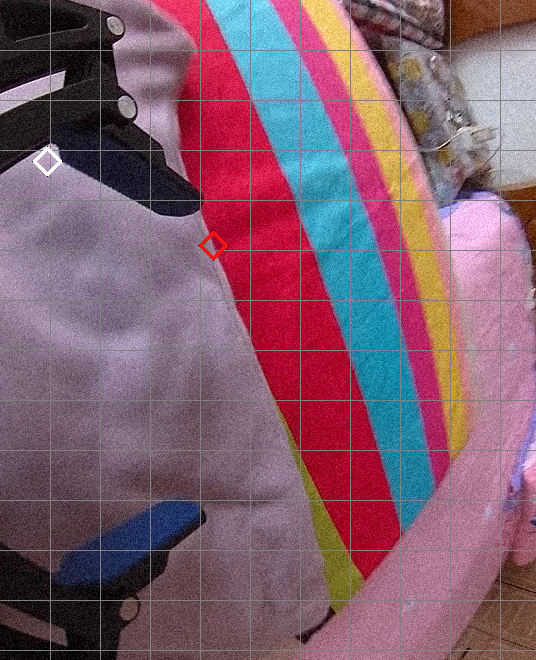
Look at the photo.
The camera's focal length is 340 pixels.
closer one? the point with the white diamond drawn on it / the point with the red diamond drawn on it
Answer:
point with the white diamond drawn on it
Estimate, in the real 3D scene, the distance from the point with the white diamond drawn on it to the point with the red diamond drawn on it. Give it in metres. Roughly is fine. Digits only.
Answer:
0.09
